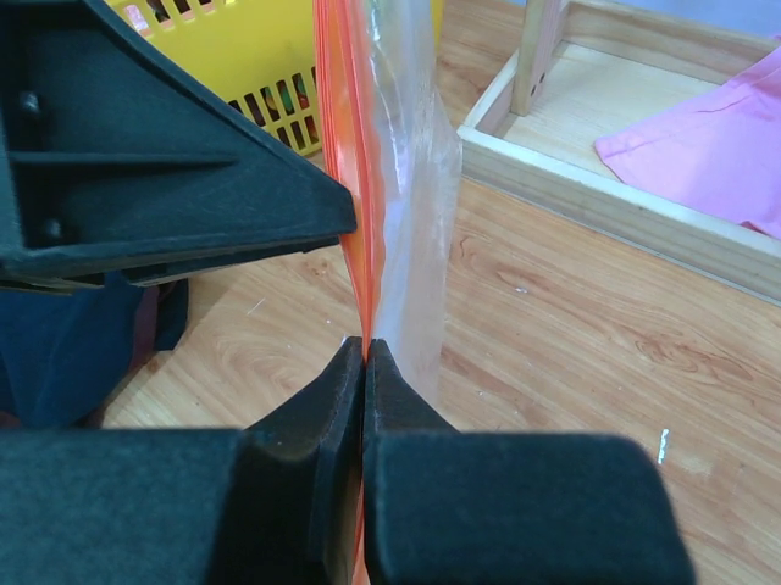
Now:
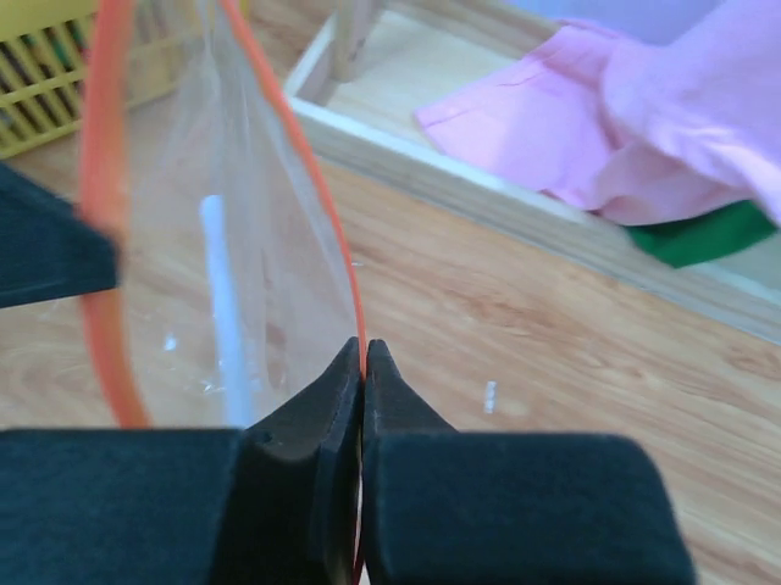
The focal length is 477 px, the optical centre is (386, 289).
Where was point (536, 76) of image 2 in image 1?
[742, 100]
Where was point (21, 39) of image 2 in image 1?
[260, 91]
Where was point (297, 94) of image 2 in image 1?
[475, 128]
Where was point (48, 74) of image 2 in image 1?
[276, 117]
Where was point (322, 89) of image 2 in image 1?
[501, 122]
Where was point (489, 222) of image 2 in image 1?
[674, 256]
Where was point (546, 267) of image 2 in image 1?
[744, 310]
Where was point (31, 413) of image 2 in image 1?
[232, 390]
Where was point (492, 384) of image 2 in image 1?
[665, 432]
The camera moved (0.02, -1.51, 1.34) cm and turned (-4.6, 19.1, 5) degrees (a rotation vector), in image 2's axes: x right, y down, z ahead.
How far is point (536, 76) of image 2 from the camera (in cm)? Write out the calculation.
Match in image 1: (742, 100)
Lens distortion: small
Corrected for the turn = (742, 100) rotated by (4.6, -19.1, -5) degrees = (529, 68)
Parallax in y = 68 - 76 = -8 px, too small to triangulate
Depth ~ 51.1 cm
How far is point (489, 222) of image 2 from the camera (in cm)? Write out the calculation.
Match in image 1: (674, 256)
Lens distortion: small
Corrected for the turn = (674, 256) rotated by (4.6, -19.1, -5) degrees = (484, 208)
Parallax in y = 208 - 222 = -14 px
Pixels from centre = 208 - 289 = -81 px
Depth = (focal length * move down - pixels from centre * move ahead) / parallax = (477 * (-1.51) - (-81) * 1.34) / (-14) = (-720.27 - (-108.54)) / (-14) = -611.73 / (-14) = 43.7 cm
